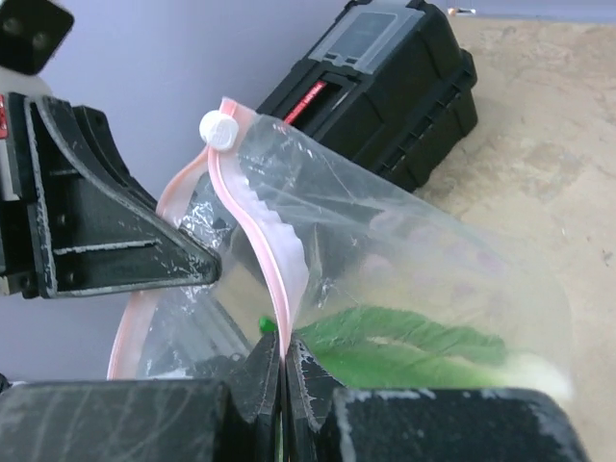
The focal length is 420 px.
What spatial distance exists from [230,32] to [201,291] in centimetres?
52.5

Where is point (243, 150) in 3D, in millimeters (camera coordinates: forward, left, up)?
(196, 31, 38)

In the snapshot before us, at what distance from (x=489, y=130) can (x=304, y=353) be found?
0.62 metres

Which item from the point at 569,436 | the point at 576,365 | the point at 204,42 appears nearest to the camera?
the point at 569,436

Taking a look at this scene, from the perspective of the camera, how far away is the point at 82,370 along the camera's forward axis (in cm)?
71.6

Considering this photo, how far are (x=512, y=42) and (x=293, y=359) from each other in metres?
0.77

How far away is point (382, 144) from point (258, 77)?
0.872 ft

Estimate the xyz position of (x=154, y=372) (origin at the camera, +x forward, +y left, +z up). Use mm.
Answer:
(216, 82, -75)

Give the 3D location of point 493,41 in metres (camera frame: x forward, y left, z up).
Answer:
(0.726, -0.315, 0.323)

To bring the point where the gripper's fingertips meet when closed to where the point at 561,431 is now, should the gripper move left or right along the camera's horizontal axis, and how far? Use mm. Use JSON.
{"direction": "right", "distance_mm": 28}

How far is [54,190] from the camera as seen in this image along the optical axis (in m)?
0.20

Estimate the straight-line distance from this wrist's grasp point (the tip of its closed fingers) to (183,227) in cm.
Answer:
9.7

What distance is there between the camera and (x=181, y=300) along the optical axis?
8.74 inches

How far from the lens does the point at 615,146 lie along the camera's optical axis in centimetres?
52.8

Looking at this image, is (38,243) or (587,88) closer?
(38,243)

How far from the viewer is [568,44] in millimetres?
643

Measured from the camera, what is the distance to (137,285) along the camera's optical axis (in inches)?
8.17

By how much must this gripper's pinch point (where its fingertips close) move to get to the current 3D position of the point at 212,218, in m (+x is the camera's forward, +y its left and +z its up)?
(0.069, 0.041, 0.044)

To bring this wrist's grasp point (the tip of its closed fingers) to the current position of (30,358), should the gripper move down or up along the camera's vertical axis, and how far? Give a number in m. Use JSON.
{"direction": "down", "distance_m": 0.171}

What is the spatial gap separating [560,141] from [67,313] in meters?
0.78

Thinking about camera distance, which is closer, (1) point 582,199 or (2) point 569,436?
(2) point 569,436

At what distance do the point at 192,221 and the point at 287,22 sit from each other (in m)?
0.57

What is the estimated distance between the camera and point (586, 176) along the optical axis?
0.53 meters

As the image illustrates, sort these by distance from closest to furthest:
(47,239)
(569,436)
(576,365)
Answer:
1. (569,436)
2. (47,239)
3. (576,365)

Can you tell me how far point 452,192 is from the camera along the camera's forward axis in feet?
2.02

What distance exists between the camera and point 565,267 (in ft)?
1.60

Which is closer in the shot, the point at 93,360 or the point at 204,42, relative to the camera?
the point at 204,42
